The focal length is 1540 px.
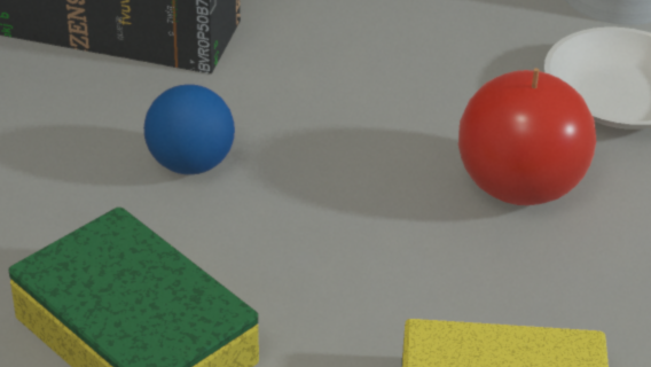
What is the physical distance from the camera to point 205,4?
808 millimetres

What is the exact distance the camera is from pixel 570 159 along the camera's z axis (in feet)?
2.383

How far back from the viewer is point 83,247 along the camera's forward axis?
0.684m

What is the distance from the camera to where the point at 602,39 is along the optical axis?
0.850 metres

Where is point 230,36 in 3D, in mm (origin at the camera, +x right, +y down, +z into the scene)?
(-53, -82, 861)

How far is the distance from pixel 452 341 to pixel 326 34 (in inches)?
10.60

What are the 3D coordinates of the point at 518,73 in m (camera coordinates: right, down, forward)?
(0.094, -0.053, 0.744)

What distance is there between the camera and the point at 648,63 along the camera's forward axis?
846 mm

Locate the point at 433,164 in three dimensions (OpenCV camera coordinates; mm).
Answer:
(55, -10, 784)

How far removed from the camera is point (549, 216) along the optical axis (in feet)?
2.481

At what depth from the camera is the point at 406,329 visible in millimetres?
659

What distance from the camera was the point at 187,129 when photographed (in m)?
0.742

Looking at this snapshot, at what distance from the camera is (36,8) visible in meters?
0.839
